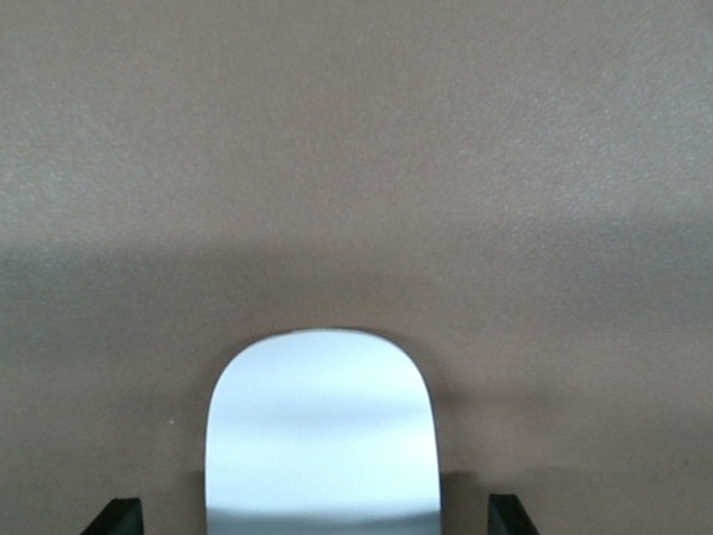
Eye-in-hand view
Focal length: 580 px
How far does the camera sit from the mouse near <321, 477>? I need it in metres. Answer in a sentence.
From where the picture was taken, the mouse near <321, 477> is about 0.150 metres away.
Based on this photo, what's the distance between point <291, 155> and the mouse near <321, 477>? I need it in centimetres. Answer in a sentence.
The Euclidean distance from point <291, 155> to the mouse near <321, 477> measures 8.4 centimetres.
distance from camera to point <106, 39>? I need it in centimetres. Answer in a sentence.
From where the picture was taken, point <106, 39> is about 14.8 centimetres away.
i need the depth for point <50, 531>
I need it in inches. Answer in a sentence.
The depth of point <50, 531> is 6.3 inches.
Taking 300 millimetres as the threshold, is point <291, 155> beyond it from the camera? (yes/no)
no
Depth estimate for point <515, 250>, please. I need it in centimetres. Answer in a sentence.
In camera coordinates, point <515, 250> has a depth of 15.2 centimetres.
